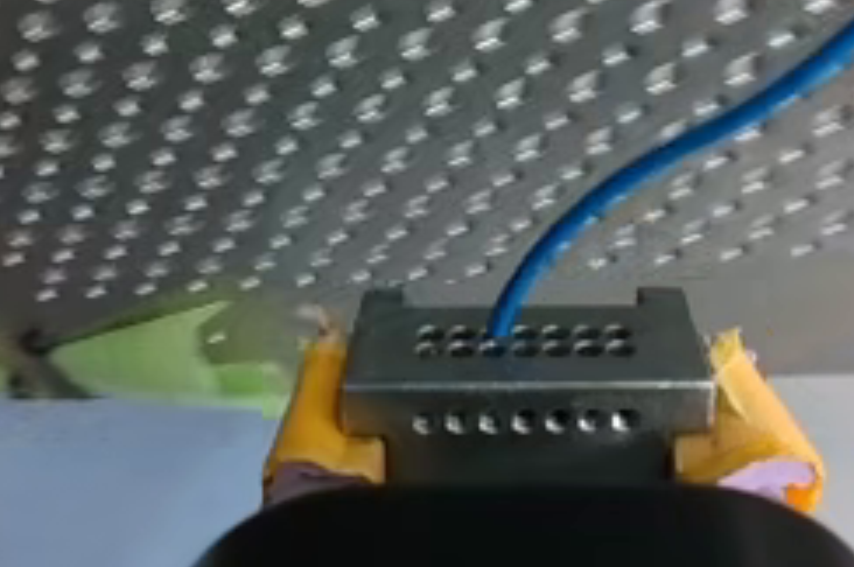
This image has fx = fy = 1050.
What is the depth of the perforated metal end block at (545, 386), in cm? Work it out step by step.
Real span: about 4.0 cm
Endpoints: (344, 386), (712, 386)
Span in pixels = 712 - 344 = 368 px
Distance = focal length * real span / span in pixels = 1050 * 4.0 / 368 = 11.4 cm
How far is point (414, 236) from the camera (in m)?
0.329
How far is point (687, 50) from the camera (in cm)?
26.3
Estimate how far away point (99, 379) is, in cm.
41.1
